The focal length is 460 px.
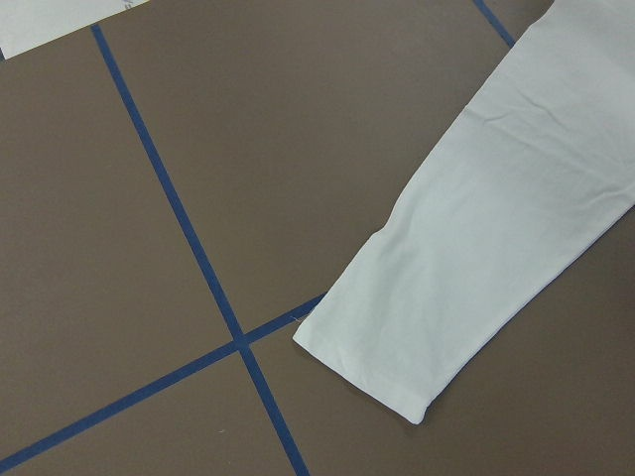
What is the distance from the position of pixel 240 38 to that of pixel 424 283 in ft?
1.098

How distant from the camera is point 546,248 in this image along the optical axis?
43.7cm

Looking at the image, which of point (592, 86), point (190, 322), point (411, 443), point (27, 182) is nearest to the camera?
point (411, 443)

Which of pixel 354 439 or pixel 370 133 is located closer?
pixel 354 439

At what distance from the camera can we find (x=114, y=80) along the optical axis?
0.498 m

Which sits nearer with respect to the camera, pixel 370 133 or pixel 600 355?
pixel 600 355

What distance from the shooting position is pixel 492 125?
47.8 centimetres

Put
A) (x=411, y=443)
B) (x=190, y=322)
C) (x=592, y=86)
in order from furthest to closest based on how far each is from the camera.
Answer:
(x=592, y=86) > (x=190, y=322) > (x=411, y=443)

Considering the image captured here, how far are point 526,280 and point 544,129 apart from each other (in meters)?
0.164

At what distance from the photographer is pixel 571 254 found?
435 mm

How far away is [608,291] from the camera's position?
0.424m

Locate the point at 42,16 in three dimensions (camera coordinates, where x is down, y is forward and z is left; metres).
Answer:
(-0.319, 0.652, 0.392)

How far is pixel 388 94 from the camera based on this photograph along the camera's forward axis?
0.491m

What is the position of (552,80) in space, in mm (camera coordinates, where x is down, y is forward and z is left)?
(-172, 494, -251)

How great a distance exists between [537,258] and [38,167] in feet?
1.638

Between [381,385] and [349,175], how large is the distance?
0.203m

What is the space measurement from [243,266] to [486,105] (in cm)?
30.2

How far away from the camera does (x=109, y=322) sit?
1.374ft

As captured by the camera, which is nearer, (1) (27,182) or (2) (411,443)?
(2) (411,443)

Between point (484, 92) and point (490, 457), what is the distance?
0.356 meters

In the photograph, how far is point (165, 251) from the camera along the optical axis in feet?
1.441

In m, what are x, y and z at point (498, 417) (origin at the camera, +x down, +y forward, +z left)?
(0.151, 0.392, -0.153)

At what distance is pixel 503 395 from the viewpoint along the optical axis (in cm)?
39.8
